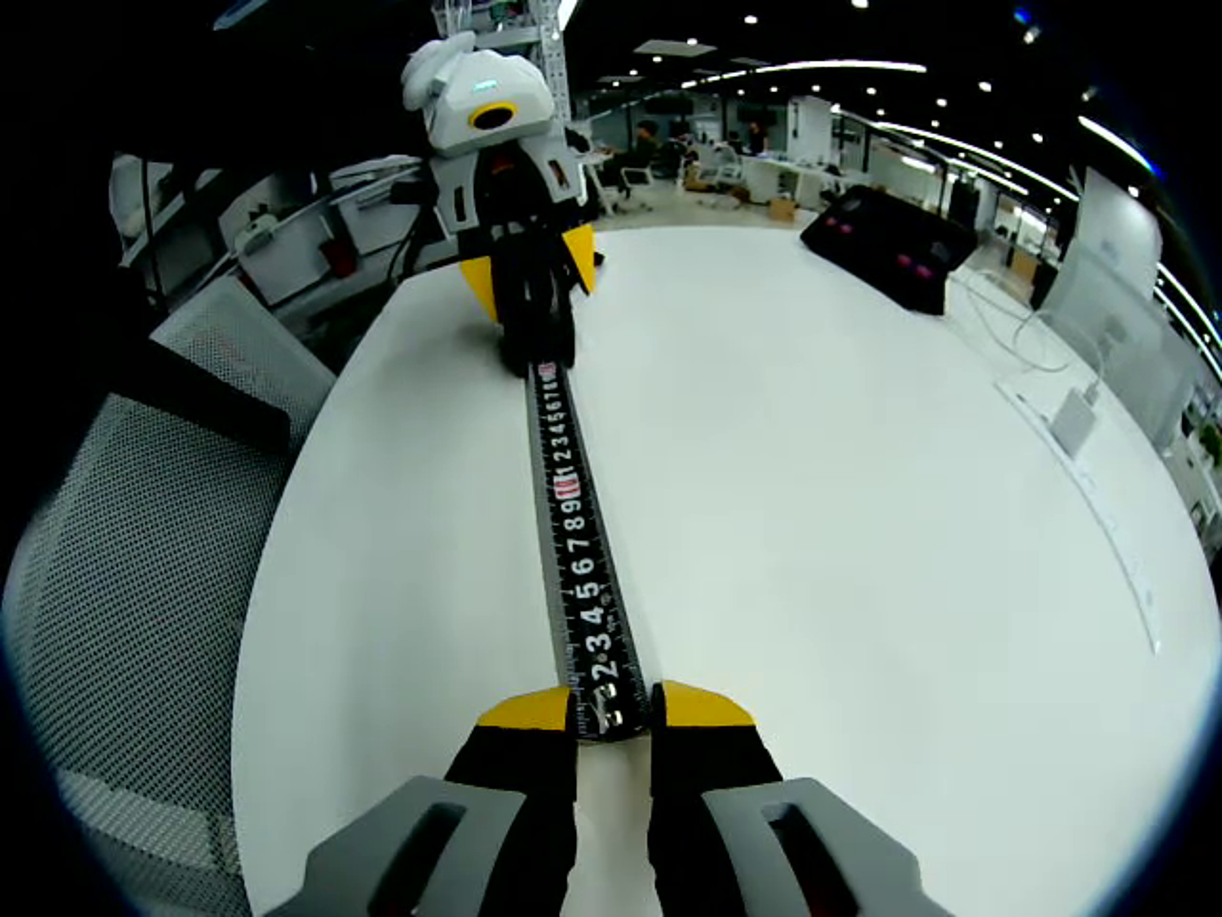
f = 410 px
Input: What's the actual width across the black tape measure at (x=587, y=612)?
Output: 2.5 centimetres
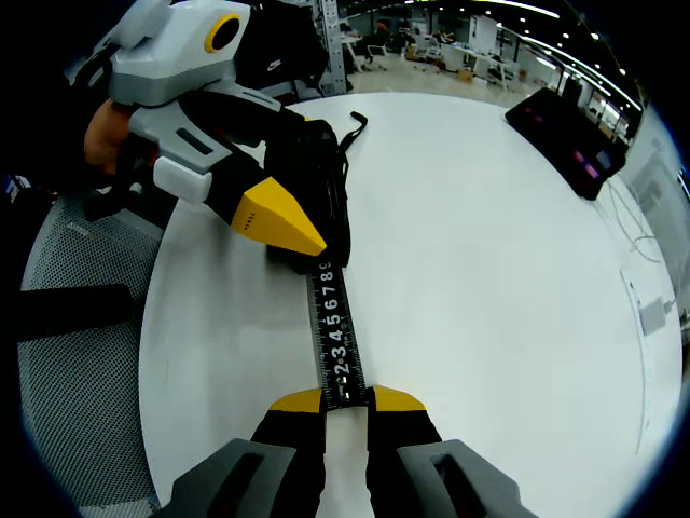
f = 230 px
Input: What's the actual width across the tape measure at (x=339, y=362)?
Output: 2.2 centimetres
